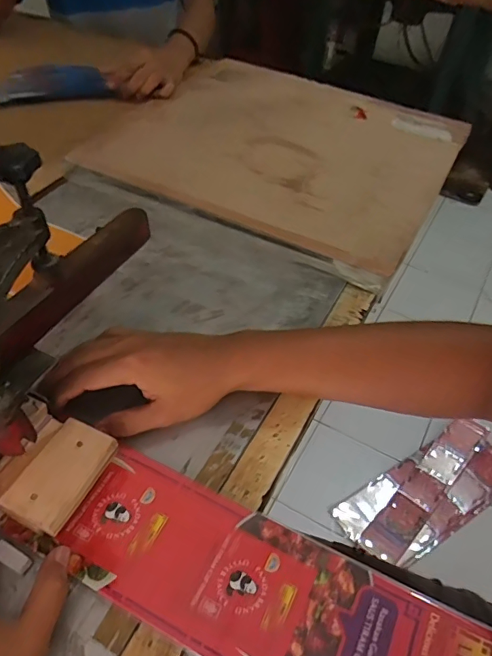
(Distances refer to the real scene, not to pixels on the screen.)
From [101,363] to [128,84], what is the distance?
1.994ft

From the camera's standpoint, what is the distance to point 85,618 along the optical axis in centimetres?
30.4

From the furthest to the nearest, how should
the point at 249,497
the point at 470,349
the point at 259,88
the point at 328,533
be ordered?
the point at 328,533, the point at 259,88, the point at 470,349, the point at 249,497

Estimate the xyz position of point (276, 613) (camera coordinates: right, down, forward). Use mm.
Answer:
(21, 195, 311)

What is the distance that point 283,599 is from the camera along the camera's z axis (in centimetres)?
31.7

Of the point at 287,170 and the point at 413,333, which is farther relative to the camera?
the point at 287,170

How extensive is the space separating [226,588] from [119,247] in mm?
311

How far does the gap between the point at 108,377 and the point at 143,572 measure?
15.4cm

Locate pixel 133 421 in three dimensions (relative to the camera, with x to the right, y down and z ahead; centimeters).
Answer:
(-9.2, 7.8, 39.0)

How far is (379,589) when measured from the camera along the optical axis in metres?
0.326

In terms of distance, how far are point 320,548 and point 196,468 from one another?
11.7 cm

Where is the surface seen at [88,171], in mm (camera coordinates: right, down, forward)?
(-218, -213, 692)

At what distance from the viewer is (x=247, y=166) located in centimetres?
71.1

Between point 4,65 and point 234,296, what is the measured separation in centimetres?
86.4

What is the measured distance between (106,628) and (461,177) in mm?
2753

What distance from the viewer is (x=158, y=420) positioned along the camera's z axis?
1.298ft

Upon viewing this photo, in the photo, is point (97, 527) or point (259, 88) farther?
point (259, 88)

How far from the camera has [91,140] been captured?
2.379 feet

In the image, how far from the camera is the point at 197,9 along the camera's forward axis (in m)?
1.142

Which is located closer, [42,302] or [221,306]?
[42,302]

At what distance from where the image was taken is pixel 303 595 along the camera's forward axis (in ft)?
1.052

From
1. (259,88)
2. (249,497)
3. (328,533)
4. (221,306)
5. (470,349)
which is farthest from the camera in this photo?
(328,533)

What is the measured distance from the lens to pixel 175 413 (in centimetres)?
40.0
